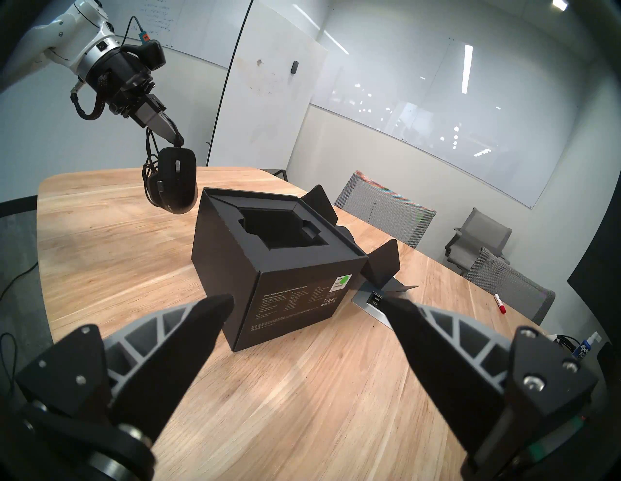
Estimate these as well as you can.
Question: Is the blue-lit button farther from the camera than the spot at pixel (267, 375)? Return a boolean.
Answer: I'd need a view that shows the blue-lit button, and this one doesn't.

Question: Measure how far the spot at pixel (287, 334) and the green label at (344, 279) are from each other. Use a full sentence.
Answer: Going straight from the spot at pixel (287, 334) to the green label at (344, 279) covers 0.13 m.

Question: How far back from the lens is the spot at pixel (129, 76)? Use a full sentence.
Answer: The estimated depth of the spot at pixel (129, 76) from the camera is 0.26 m.

